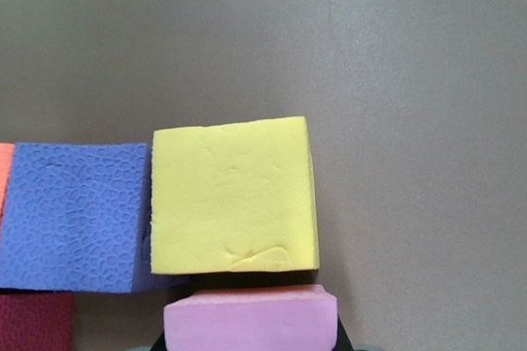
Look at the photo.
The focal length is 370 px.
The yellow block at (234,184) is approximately 0.064m in width.
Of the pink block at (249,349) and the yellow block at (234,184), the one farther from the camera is the yellow block.
